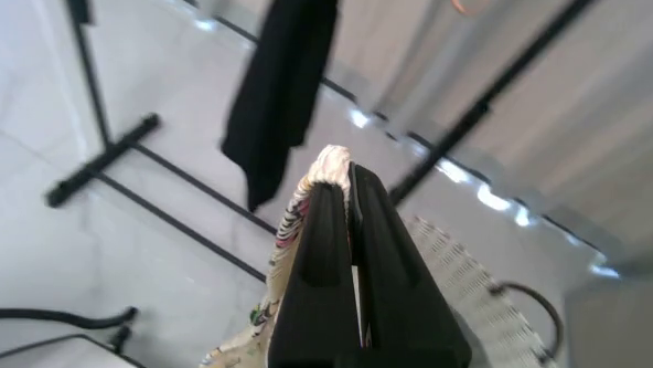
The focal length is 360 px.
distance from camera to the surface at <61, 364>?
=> About 554 millimeters from the camera.
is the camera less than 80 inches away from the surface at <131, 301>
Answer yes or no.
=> Yes
